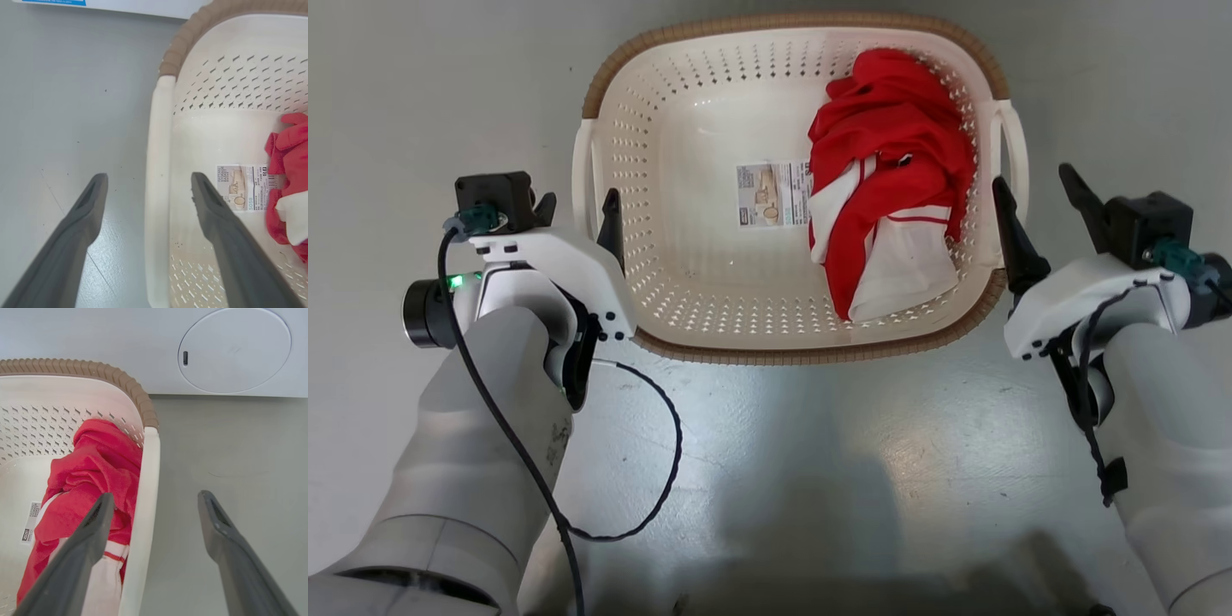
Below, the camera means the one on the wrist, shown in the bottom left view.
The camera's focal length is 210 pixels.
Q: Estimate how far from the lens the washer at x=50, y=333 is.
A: 20.2 centimeters
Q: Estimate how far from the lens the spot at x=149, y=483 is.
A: 10.0 centimeters
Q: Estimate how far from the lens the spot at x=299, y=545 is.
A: 21.5 centimeters
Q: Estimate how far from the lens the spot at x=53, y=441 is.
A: 26.2 centimeters
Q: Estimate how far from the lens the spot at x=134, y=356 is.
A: 22.0 centimeters
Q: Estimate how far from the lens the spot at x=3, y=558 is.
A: 25.8 centimeters
